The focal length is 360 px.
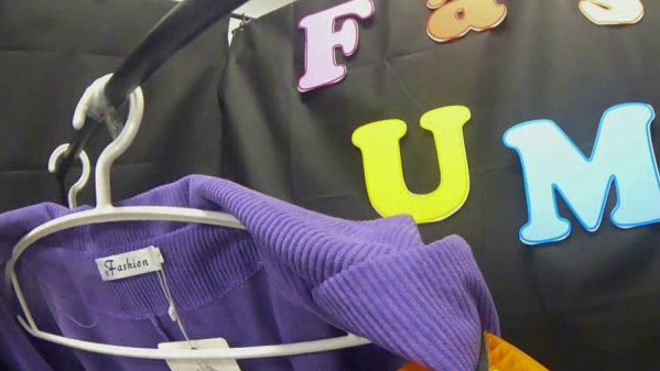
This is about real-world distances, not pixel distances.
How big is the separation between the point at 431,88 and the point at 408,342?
0.892 metres

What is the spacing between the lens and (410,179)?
89.3 centimetres

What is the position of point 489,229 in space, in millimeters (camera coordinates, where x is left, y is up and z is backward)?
(-367, -121, -752)

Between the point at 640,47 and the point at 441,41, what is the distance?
1.812 ft

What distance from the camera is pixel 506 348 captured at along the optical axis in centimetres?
10.5

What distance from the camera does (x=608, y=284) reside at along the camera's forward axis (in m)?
0.559

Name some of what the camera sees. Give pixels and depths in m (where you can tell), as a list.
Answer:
- white collar label [130, 264]
- sweater [225, 318]: 0.183 m

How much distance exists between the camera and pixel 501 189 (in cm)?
74.4

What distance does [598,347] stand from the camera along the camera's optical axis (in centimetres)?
54.6

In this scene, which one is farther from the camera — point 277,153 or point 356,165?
point 277,153

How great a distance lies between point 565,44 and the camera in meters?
0.666

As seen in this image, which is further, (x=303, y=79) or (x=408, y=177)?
(x=303, y=79)

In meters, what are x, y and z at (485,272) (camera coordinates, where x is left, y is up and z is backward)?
(-0.351, -0.239, -0.744)

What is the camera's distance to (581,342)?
1.881ft

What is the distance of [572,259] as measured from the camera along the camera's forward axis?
2.039 feet

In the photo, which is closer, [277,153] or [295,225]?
[295,225]

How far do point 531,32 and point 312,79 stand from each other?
0.696m

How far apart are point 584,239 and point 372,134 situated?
64.2 centimetres
